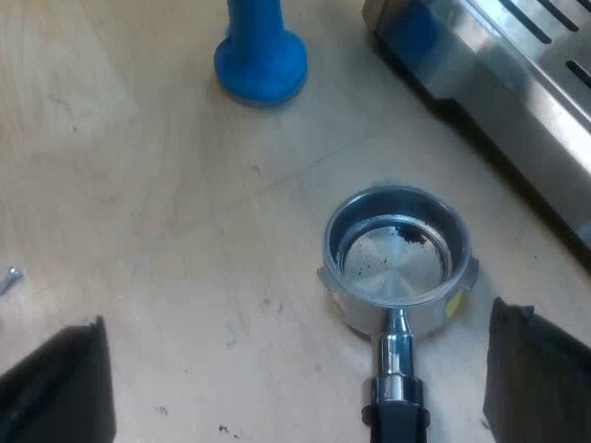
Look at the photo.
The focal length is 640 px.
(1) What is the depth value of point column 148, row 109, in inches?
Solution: around 13.6 in
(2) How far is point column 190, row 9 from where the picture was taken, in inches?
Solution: around 15.2 in
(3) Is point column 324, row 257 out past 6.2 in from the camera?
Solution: yep
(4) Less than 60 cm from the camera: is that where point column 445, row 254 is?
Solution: yep
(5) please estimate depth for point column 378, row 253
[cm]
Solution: around 27.7 cm
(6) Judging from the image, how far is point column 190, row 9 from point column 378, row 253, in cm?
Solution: around 20.3 cm
